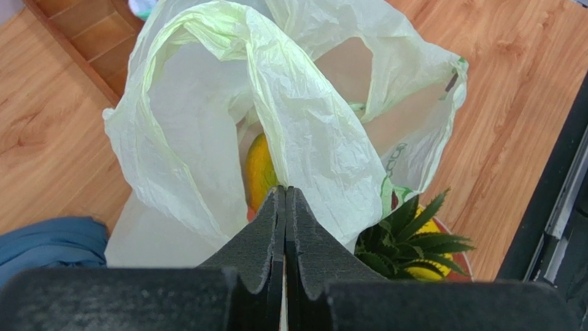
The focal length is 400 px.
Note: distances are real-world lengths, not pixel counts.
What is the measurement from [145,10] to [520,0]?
0.569m

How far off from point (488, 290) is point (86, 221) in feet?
1.494

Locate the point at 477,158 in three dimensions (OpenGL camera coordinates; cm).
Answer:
(23.9, 1.0, -52.2)

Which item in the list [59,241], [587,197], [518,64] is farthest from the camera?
[518,64]

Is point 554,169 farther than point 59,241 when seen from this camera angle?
Yes

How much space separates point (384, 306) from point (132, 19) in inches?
22.69

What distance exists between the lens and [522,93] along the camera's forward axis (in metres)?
0.565

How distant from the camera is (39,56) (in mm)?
510

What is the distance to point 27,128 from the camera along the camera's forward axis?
0.475 meters

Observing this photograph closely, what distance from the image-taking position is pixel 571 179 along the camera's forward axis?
20.70 inches

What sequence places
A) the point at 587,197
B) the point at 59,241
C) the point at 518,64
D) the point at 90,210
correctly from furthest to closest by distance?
the point at 518,64
the point at 587,197
the point at 90,210
the point at 59,241

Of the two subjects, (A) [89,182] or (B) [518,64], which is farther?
(B) [518,64]

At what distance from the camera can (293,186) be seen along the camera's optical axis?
0.159 meters

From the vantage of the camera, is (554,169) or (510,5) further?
(510,5)

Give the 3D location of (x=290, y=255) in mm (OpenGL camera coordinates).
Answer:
(-1, -20, -90)

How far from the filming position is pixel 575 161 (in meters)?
0.539

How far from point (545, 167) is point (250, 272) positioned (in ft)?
1.870

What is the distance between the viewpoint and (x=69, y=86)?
500mm

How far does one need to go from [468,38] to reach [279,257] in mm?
604

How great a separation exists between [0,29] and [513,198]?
0.709 m

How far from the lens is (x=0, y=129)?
0.472 meters

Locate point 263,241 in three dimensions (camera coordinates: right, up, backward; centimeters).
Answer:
(-0.7, -1.8, -9.6)

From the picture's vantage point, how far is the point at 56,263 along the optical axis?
37.5 centimetres
